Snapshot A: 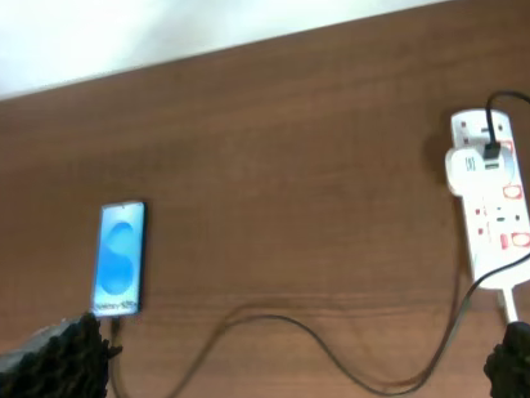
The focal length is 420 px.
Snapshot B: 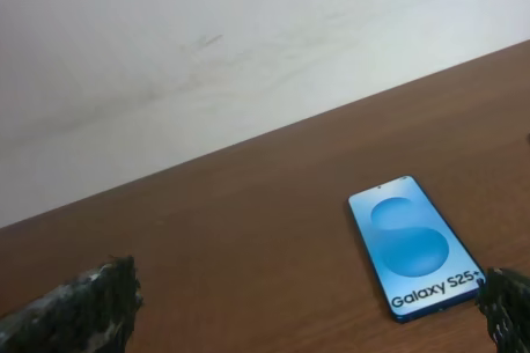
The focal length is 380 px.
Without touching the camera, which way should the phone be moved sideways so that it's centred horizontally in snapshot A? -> Right.
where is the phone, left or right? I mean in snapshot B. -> Right.
